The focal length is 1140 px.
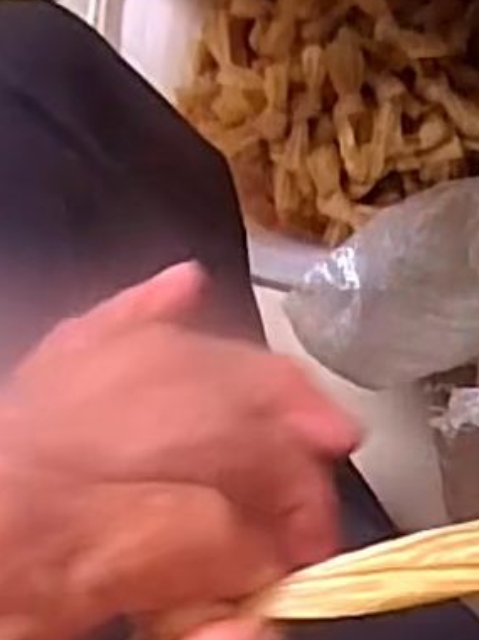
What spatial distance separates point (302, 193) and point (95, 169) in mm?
321

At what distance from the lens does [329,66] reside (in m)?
0.668

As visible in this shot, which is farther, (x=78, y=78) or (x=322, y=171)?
(x=322, y=171)

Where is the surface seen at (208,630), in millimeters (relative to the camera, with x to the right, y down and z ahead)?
(-5, 53, 192)

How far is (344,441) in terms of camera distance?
0.737ft

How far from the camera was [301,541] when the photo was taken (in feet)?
0.699

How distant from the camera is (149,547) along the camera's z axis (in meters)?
0.185

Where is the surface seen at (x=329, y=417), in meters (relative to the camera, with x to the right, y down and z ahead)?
(0.018, 0.019, 0.223)

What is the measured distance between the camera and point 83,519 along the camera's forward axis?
18.0cm

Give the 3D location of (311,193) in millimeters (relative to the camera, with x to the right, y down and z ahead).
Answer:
(44, -76, 690)

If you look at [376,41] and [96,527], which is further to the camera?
[376,41]

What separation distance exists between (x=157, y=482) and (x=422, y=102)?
531 mm

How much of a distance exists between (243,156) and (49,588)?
0.536 metres

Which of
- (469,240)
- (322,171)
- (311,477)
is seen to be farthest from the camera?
(322,171)

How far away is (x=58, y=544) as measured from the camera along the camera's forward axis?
0.176 meters

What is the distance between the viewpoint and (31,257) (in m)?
0.363

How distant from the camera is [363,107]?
66.7 cm

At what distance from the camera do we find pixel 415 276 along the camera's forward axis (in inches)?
19.79

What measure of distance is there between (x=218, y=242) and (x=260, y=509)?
230 millimetres

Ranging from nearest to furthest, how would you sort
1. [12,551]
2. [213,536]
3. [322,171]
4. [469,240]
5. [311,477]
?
[12,551]
[213,536]
[311,477]
[469,240]
[322,171]

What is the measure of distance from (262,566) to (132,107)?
0.238m

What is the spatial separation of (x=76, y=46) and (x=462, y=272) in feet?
0.641
